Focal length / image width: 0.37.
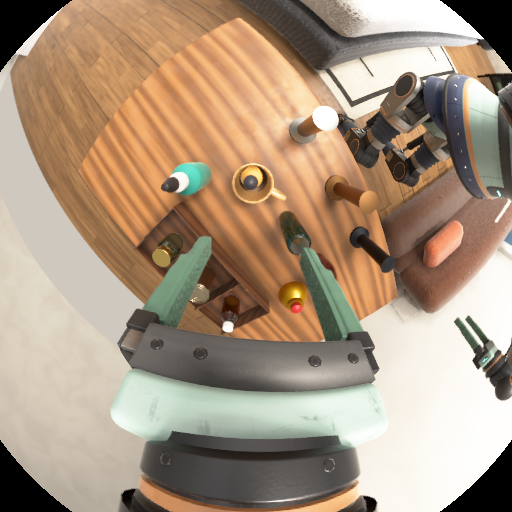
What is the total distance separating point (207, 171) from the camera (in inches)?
13.62

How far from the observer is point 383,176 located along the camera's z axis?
104.2cm

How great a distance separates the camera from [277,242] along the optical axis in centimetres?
46.0

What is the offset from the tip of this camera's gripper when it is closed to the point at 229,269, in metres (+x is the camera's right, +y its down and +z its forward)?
(-0.062, 0.036, 0.269)

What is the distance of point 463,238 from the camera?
2.455 ft

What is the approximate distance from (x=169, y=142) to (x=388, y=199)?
4.639 ft

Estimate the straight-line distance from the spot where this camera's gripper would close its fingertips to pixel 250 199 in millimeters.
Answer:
198

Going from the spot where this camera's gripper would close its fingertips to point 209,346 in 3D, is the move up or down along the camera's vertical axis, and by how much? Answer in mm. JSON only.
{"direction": "down", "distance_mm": 34}

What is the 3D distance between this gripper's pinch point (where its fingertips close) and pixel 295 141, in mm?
307

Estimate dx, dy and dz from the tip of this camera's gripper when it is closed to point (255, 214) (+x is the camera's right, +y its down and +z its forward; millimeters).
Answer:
(-2, -90, 258)

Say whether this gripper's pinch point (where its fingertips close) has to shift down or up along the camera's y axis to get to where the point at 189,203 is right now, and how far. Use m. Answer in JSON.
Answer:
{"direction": "up", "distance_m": 0.117}

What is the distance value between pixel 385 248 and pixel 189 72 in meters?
0.680

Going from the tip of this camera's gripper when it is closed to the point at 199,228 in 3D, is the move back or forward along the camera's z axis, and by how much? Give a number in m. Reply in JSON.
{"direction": "forward", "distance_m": 0.246}

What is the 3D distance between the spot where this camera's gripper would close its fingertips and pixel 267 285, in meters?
0.367

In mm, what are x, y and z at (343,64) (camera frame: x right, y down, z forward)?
(552, -1208, 662)

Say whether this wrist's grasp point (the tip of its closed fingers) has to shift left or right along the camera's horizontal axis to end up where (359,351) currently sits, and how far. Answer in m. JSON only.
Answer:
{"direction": "right", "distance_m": 0.038}

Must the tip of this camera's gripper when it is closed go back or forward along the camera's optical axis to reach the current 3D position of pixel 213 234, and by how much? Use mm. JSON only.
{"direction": "forward", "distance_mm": 281}

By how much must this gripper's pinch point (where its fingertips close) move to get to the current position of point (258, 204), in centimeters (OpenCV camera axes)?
(0.5, -11.0, 24.7)

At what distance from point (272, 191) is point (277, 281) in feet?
0.875

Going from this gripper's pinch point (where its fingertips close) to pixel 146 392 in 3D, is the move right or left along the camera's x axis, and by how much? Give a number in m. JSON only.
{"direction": "left", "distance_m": 0.030}
